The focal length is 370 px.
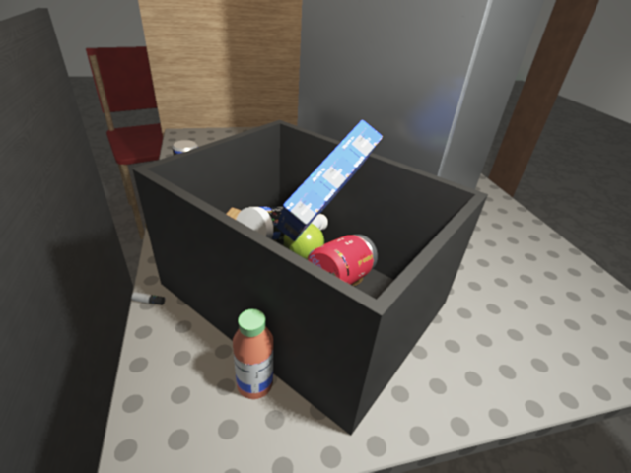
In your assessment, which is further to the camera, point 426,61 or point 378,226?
point 378,226

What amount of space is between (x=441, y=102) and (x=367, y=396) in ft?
1.397

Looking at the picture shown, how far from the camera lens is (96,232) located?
118.4cm

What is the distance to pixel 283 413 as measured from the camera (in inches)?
18.78

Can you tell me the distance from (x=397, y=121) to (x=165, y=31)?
0.811 metres

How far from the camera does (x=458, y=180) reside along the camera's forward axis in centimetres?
70.9

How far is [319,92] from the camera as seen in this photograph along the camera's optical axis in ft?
2.288

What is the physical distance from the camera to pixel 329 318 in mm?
380

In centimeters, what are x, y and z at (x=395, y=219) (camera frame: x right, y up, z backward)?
(13.6, 2.9, -62.8)

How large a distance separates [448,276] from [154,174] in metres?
0.441

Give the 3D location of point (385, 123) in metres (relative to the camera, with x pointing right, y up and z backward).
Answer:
(0.119, 0.192, -0.634)

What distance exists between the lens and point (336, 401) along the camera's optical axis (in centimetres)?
44.5

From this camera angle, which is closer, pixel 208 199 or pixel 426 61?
pixel 426 61

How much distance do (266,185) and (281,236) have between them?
210mm

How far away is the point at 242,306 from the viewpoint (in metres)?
0.492

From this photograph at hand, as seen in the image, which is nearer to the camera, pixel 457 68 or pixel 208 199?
pixel 457 68

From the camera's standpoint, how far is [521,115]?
2.321 metres

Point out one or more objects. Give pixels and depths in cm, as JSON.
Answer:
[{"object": "box", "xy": [326, 180], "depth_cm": 46.9}, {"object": "battery", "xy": [148, 299], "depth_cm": 60.1}, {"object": "jar", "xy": [346, 257], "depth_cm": 44.8}, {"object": "bottle", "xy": [253, 356], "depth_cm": 43.6}]
